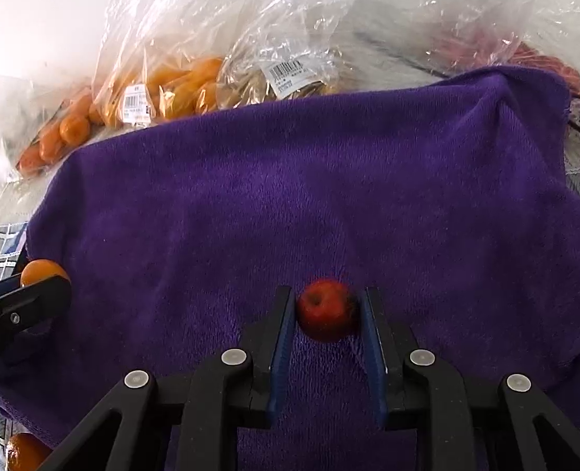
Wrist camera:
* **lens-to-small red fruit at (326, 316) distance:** 11 centimetres
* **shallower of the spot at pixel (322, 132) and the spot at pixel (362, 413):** the spot at pixel (362, 413)
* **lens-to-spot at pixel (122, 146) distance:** 21 centimetres
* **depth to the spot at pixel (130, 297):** 17 centimetres
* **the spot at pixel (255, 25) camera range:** 20 centimetres
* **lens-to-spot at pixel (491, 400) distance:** 6 centimetres
